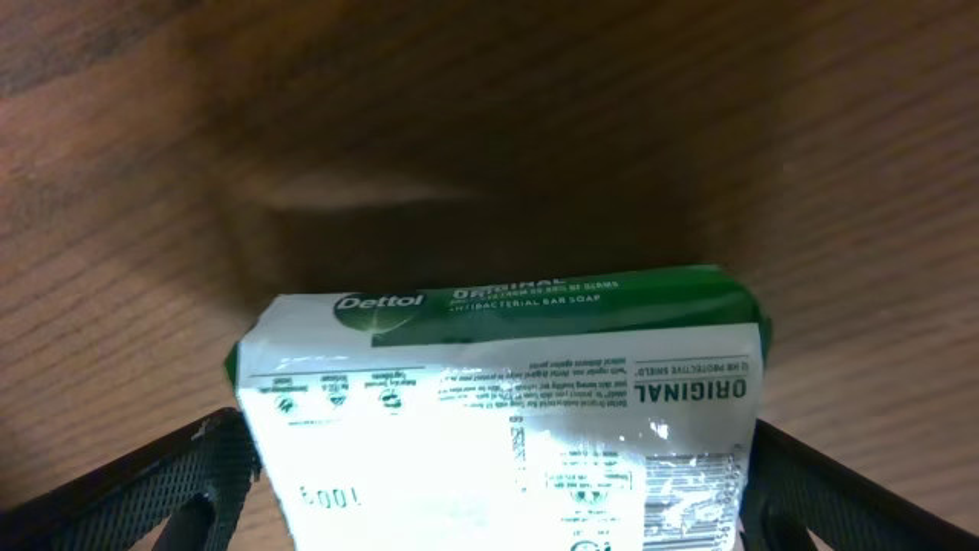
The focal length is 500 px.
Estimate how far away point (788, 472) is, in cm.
7.7
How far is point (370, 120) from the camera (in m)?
0.09
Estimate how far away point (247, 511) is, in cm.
13.4
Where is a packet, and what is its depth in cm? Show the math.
Pixel: (514, 415)
Opposite edges: (246, 414), (757, 407)
Size in pixels = √((757 - 246)² + (414 - 407)²) = 511 px
Actual size ≈ 8.3 cm
Distance = focal length × actual size / size in pixels = 500 × 8.3 / 511 = 8.1 cm
